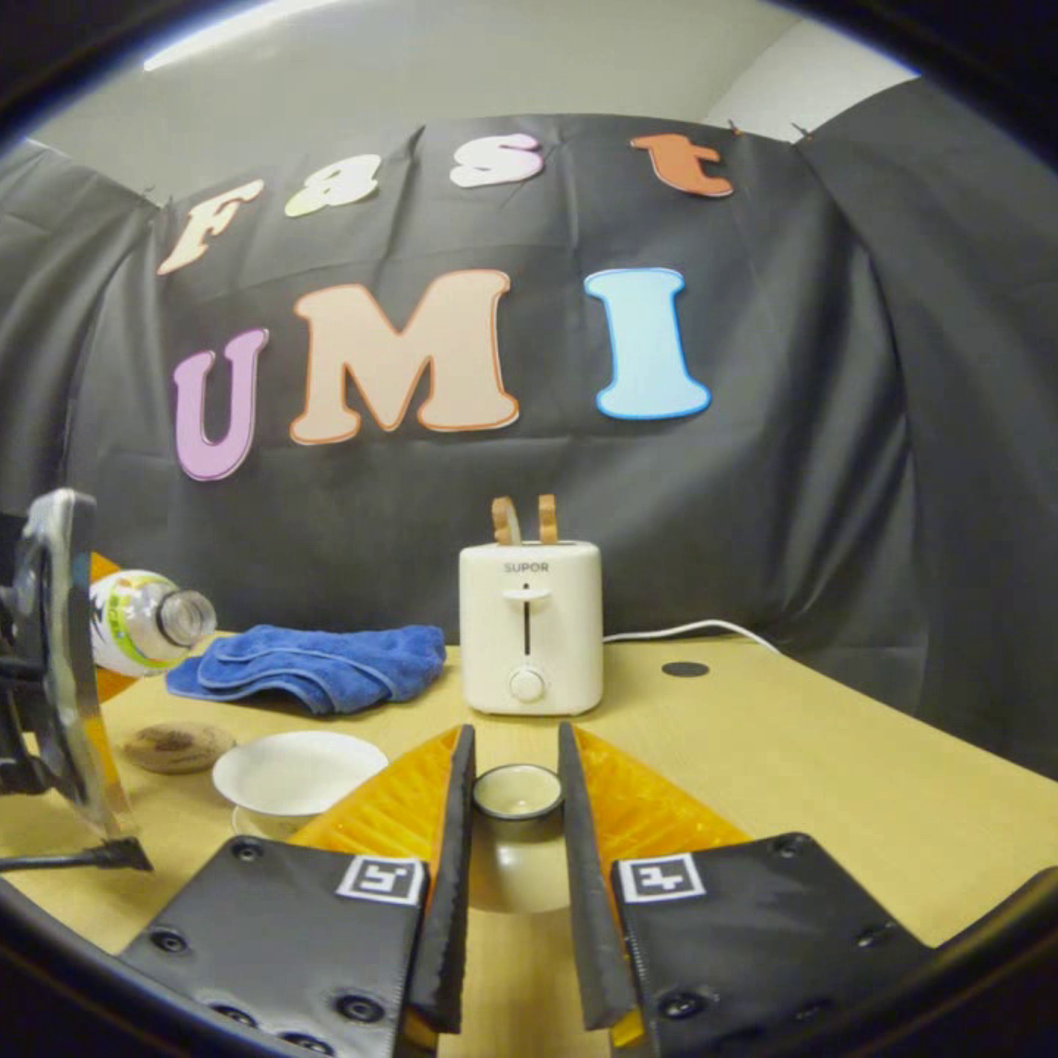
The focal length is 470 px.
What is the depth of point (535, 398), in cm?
74.4
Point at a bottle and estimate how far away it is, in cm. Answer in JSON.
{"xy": [150, 619], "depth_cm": 21.1}
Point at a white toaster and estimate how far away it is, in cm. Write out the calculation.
Location: (529, 582)
Edges: (460, 630), (601, 627)
Apparent size = √((601 - 460)² + (630 - 627)²) = 141 px
True size ≈ 13.3 cm
Depth = focal length × true size / apparent size = 470 × 13.3 / 141 = 44.3 cm
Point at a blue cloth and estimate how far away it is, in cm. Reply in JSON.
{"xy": [340, 670], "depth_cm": 43.1}
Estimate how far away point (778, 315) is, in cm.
64.7
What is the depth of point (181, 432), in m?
0.824
